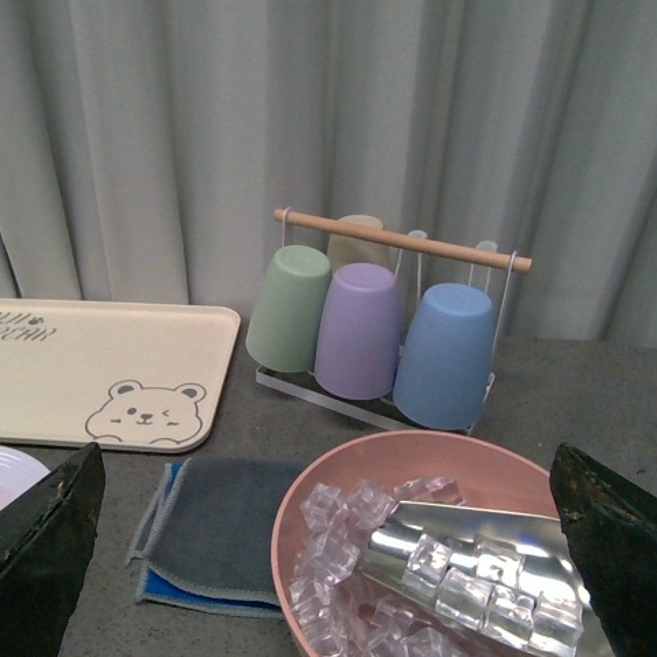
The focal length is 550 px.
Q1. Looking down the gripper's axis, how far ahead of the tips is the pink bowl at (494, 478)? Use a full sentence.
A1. The forward distance from the fingertips along the gripper's pointing direction to the pink bowl is 19.9 centimeters.

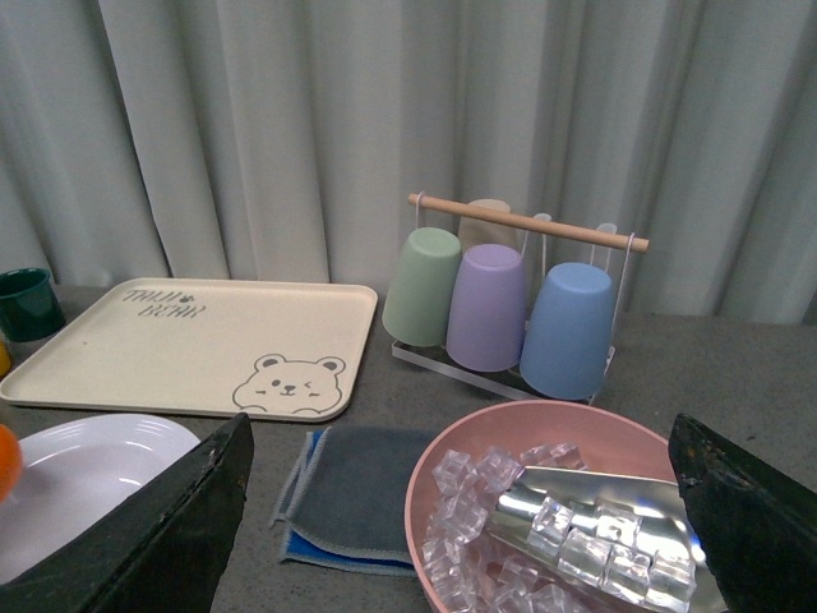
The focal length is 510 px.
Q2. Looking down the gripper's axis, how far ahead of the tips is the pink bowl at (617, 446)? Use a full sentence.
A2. The forward distance from the fingertips along the gripper's pointing direction to the pink bowl is 19.9 centimeters.

